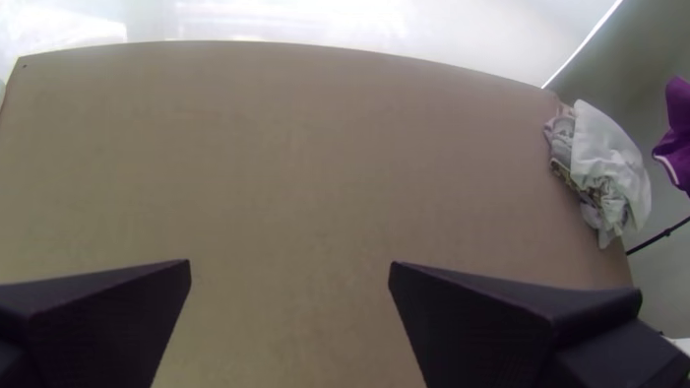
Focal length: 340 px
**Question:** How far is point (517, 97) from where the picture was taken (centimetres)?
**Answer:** From where the picture was taken, point (517, 97) is about 68.1 centimetres away.

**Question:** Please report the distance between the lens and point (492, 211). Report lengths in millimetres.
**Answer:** The range from the camera to point (492, 211) is 484 millimetres.

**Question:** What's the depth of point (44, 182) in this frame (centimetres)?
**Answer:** In camera coordinates, point (44, 182) has a depth of 26.7 centimetres.

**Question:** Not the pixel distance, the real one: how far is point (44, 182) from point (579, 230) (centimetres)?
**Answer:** The straight-line distance between point (44, 182) and point (579, 230) is 86.6 centimetres.

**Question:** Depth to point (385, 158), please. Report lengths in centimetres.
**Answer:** Along the camera's viewing axis, point (385, 158) is 44.9 centimetres out.

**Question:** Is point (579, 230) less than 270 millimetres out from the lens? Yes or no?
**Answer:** no

